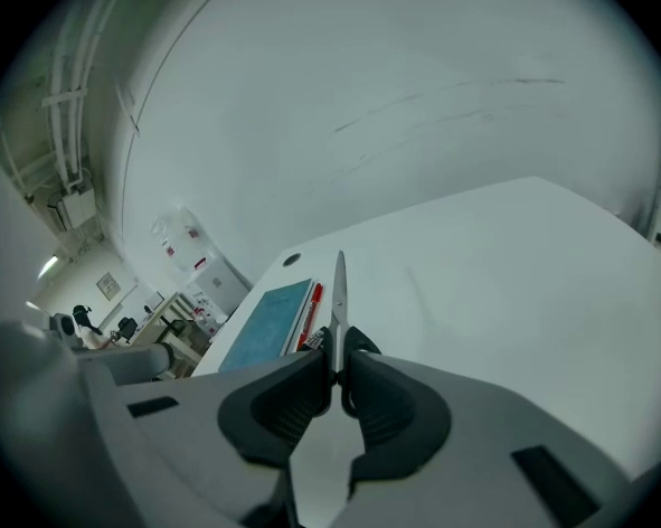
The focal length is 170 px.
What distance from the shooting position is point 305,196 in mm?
733

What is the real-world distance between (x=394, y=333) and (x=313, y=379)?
0.408 ft

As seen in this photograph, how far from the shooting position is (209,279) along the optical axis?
3.475ft

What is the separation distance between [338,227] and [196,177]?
935mm

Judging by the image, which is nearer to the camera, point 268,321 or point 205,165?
point 268,321

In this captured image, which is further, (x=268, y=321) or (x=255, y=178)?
(x=255, y=178)

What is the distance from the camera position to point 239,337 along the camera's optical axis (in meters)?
0.307

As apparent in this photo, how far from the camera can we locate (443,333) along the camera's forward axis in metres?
0.152

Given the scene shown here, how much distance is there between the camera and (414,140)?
1.580 ft

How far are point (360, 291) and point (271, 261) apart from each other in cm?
88.5

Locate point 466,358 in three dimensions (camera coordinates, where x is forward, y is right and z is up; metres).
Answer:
(0.120, 0.128, -0.089)

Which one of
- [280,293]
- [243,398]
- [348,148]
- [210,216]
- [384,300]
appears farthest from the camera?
[210,216]

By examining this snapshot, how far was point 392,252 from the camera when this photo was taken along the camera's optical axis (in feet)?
1.038

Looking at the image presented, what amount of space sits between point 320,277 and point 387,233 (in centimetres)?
18.9

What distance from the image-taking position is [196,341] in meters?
2.294

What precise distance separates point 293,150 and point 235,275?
1.021 meters

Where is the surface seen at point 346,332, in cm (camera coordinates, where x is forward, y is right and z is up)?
(12.4, 1.2, -5.3)

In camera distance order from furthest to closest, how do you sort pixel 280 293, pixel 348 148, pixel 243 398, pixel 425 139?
pixel 348 148, pixel 425 139, pixel 280 293, pixel 243 398

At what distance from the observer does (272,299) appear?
1.205ft

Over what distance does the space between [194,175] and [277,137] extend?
654 millimetres

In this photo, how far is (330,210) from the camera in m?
0.741

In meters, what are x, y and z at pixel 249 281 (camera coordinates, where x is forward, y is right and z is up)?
(1.253, -0.628, -0.134)

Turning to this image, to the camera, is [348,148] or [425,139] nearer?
[425,139]
